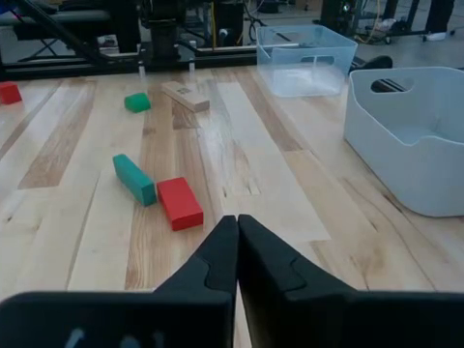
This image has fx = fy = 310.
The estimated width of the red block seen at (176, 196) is 3.1 cm.
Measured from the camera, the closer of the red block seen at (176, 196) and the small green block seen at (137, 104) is the red block.
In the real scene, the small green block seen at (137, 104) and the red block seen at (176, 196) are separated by 25.7 cm, point to point.
